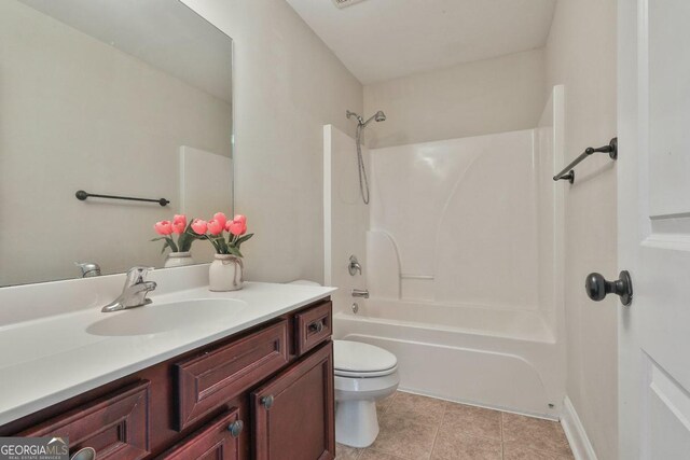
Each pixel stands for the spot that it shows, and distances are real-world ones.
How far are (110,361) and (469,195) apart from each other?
2.56 metres

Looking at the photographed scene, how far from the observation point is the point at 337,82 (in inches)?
98.7

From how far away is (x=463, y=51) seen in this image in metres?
2.43

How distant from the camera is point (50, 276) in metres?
0.87

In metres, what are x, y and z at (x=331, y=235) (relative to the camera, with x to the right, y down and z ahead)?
(-0.10, 0.04, 2.20)

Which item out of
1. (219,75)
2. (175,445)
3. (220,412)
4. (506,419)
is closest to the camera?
(175,445)

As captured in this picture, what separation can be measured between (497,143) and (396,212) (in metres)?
1.01

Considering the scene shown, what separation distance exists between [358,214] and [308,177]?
764mm

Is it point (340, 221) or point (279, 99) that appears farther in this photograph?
point (340, 221)

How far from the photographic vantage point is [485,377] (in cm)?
181

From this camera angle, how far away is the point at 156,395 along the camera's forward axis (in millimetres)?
605

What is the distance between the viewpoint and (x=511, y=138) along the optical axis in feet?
7.86

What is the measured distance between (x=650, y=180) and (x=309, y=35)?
220 centimetres

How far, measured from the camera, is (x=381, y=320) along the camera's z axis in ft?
6.86

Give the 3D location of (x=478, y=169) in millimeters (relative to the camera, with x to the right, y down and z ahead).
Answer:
(1116, -506, 2523)

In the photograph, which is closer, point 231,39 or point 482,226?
point 231,39

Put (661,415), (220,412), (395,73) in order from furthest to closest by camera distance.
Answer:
(395,73) > (220,412) > (661,415)

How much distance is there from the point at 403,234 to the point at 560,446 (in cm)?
175

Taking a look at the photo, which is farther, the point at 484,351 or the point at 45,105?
the point at 484,351

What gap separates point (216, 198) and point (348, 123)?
1647mm

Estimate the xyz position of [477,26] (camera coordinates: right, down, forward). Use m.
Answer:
(0.94, -1.44, 2.13)

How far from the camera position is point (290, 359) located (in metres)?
1.00

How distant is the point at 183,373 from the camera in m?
0.64
